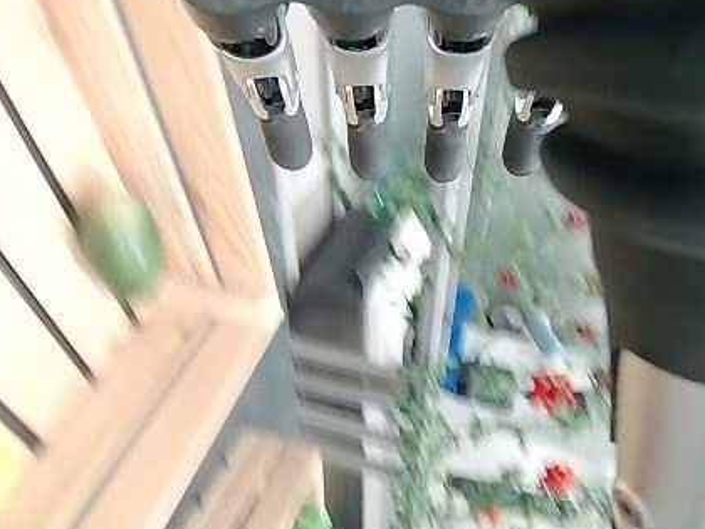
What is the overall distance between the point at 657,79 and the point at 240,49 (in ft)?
0.343

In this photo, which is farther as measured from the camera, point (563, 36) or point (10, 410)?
point (10, 410)

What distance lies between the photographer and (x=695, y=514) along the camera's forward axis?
89 mm

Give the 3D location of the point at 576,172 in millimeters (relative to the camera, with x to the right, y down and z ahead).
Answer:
(30, -12, 69)

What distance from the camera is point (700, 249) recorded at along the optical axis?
60 millimetres

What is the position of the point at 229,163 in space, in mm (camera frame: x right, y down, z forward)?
(-95, -77, 447)

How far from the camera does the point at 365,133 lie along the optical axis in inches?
7.46

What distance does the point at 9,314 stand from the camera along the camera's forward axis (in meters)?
0.407

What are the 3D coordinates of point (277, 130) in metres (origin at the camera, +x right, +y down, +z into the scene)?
(-0.022, -0.040, 0.172)

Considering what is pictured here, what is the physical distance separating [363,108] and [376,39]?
32mm

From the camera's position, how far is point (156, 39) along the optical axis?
1.328ft

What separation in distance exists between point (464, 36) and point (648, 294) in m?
0.089

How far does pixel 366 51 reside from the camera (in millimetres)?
152

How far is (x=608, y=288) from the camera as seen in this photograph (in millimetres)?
78

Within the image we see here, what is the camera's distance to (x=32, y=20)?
0.394m

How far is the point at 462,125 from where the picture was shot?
0.178 meters

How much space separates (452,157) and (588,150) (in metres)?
0.137

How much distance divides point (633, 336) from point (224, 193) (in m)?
0.428

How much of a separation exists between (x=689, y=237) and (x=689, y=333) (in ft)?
0.059
